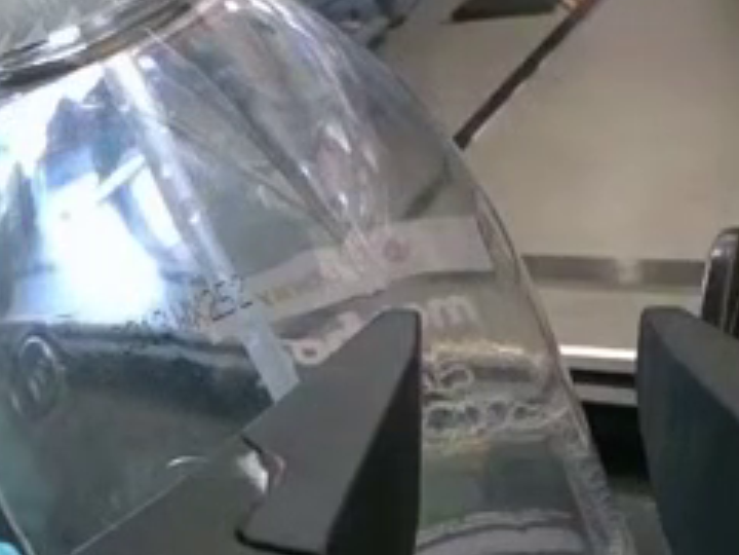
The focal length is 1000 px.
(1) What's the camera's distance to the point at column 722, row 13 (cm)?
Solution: 234 cm
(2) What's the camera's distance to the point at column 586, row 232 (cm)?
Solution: 185 cm
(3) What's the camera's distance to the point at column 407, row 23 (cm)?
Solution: 313 cm
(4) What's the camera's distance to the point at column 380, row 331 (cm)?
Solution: 10 cm
